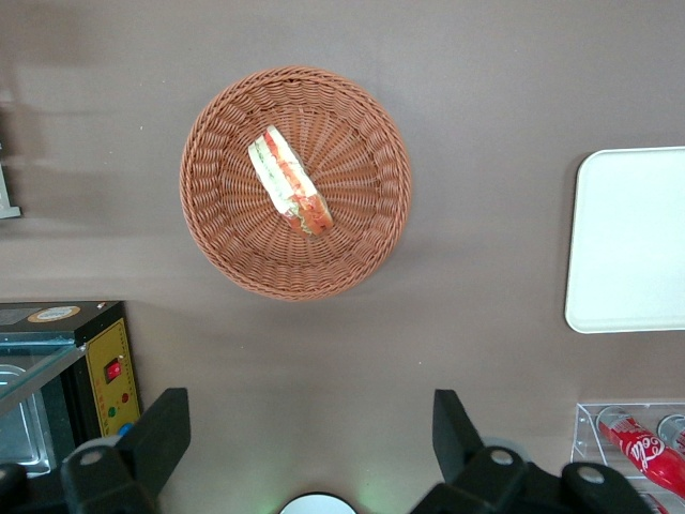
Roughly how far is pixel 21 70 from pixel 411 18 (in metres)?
0.516

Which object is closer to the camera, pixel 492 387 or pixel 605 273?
pixel 605 273

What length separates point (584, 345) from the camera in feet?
2.073

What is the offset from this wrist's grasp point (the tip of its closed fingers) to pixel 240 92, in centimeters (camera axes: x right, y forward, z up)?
(-11.5, 33.6, 25.8)

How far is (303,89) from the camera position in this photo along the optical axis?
1.689 ft

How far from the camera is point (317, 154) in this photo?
0.556 m

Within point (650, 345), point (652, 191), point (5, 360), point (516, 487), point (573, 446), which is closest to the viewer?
point (516, 487)

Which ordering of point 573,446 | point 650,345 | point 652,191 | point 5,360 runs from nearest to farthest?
point 5,360
point 652,191
point 650,345
point 573,446

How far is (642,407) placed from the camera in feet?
2.145

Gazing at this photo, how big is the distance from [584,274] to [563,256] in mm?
43

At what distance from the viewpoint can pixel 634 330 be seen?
0.620 m

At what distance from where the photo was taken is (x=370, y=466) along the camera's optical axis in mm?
693

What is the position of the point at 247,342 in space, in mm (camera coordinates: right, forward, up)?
(-151, 640, -123)

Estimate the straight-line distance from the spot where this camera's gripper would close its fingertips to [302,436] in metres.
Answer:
0.570

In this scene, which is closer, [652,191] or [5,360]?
[5,360]

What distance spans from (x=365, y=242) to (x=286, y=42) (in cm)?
28.0

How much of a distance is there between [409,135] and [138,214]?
0.398 meters

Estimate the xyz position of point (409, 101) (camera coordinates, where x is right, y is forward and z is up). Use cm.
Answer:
(8.5, 54.9, 21.4)

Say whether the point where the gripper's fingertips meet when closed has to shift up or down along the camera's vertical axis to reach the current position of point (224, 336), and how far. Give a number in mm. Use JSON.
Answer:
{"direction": "down", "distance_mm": 62}

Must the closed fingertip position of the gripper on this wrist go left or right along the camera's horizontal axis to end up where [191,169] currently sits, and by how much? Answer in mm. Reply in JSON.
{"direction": "left", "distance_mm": 183}

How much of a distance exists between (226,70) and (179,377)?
1.519 feet

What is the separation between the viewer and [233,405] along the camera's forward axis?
2.193 ft

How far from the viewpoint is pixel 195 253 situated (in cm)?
60.6

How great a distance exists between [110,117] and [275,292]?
1.075 feet

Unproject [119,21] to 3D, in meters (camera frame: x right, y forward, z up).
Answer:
(-0.291, 0.532, 0.310)

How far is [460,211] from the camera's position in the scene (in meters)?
0.584
